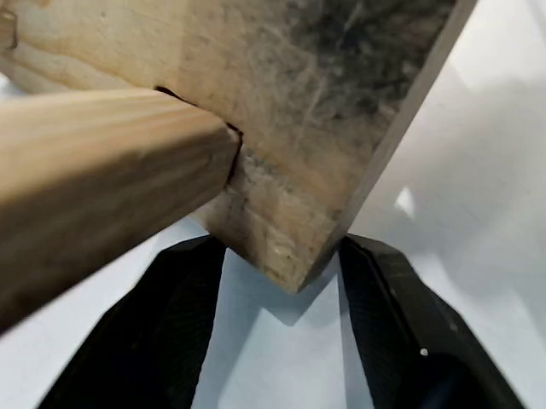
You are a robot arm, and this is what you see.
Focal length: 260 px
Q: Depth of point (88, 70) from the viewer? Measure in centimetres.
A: 7.7 cm.
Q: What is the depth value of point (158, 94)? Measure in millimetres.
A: 57 mm.
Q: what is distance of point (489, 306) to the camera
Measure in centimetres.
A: 8.4 cm.
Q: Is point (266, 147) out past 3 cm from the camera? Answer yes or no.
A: Yes.
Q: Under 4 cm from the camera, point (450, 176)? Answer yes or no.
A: No.
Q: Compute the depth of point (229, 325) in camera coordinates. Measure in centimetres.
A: 9.9 cm.
